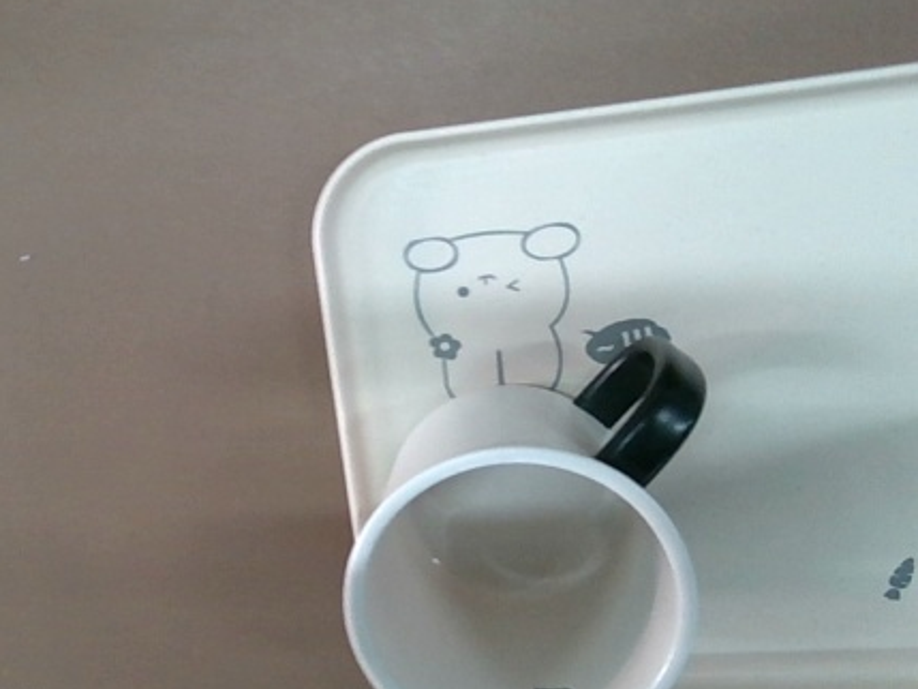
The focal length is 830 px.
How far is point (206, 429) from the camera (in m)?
0.323
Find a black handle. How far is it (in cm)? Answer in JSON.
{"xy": [653, 379], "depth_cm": 22.8}
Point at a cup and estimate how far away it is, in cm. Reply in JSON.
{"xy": [516, 561], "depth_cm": 31.4}
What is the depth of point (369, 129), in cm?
28.4
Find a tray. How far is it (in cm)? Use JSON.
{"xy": [816, 234], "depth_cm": 26.8}
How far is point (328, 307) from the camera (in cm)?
29.5
